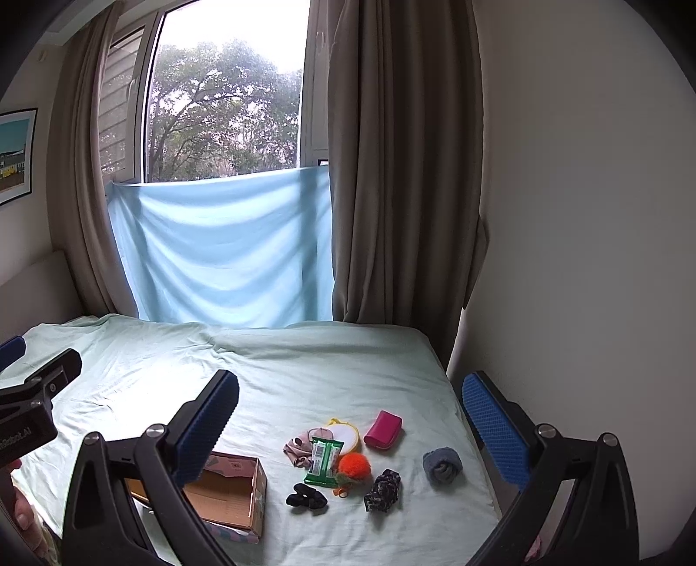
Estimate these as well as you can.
The spot at pixel column 163, row 245 is how far from the camera?
A: 21.6 inches
B: 42.5 inches
C: 11.0 inches
B
Work out how far the spot at pixel column 541, row 167 is from the camera's viewpoint.
A: 35.0 inches
B: 19.9 inches
B
Work out how far the spot at pixel column 163, row 245 is from the spot at pixel column 329, row 517.
A: 98.5 inches
B: 51.2 inches
B
Let me know the depth of the spot at pixel column 329, row 517.
A: 23.6 inches
B: 34.0 inches
C: 11.3 inches
D: 16.3 inches
D
